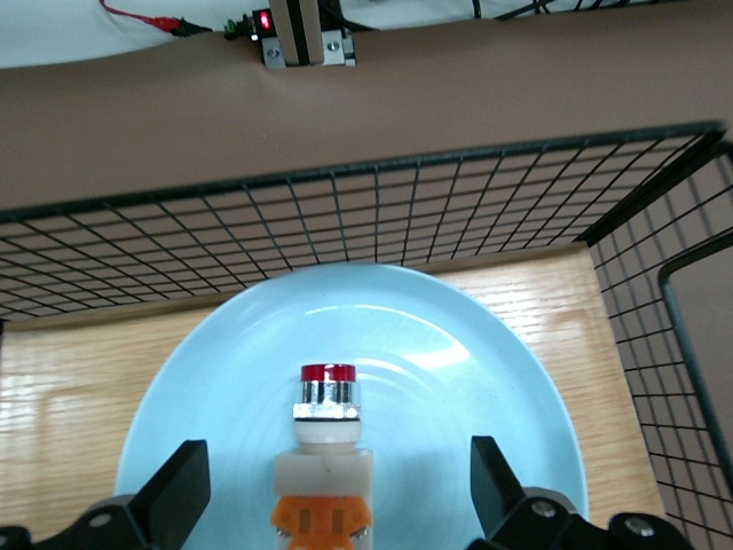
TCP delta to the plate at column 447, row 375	right by 4.5 cm; up by 1.5 cm; forward by 4.0 cm
